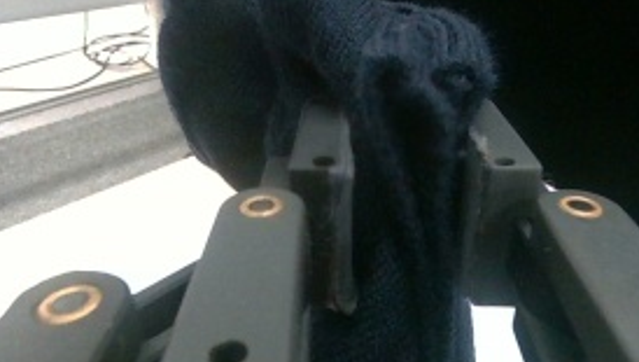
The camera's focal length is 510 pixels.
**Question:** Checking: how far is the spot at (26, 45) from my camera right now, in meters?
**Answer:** 1.977 m

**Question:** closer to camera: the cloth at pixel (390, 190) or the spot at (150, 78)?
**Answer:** the cloth at pixel (390, 190)

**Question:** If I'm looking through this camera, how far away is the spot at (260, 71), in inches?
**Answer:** 5.0 in

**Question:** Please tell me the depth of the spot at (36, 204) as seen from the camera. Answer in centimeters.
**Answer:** 138.6 cm

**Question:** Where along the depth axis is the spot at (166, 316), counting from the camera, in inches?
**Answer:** 3.0 in

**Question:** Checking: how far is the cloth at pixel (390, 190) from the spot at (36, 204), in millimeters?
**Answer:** 1500 mm

